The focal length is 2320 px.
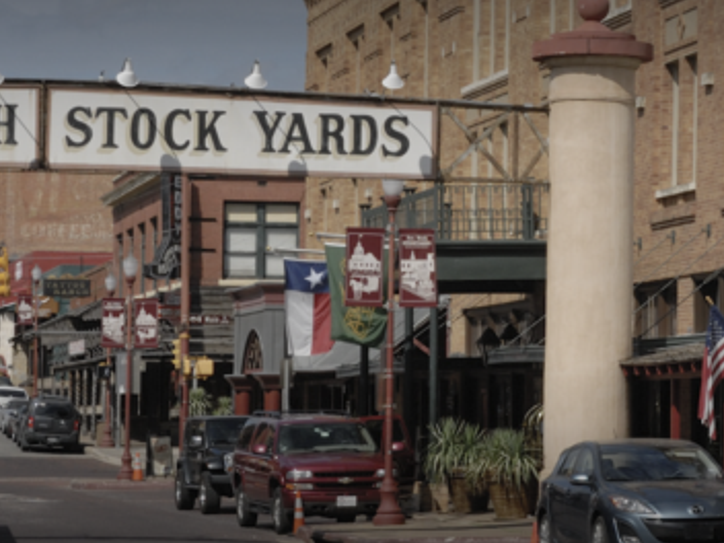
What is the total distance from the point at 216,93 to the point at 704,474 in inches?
327

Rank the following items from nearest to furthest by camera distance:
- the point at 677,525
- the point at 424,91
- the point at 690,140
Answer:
the point at 677,525
the point at 690,140
the point at 424,91

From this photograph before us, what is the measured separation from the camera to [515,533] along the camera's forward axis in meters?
32.8

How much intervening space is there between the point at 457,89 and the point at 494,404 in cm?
680

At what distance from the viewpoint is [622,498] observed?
25.0 metres

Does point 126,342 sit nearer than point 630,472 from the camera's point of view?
No

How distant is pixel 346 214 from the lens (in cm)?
5927

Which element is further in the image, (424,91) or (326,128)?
(424,91)

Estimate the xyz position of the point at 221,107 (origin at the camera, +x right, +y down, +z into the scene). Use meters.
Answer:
(-1.80, -2.10, 30.01)

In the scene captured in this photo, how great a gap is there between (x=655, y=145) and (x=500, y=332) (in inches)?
379

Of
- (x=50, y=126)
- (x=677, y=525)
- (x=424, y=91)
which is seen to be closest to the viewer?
(x=677, y=525)

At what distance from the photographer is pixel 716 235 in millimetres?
36405

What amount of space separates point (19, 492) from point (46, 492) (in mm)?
602

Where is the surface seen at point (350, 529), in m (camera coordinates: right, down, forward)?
(-0.16, 3.83, 34.56)

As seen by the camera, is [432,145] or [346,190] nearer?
[432,145]

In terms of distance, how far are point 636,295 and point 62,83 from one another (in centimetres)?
1374

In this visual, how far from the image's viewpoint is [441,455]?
3851 cm

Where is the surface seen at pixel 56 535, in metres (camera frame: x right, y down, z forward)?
(-4.31, 3.74, 33.35)

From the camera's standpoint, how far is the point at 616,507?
81.8 ft

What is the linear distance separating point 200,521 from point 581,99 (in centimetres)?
1112

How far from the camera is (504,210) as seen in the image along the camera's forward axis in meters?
44.0

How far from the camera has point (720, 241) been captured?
3621 cm

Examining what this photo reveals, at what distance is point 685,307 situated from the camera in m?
37.5
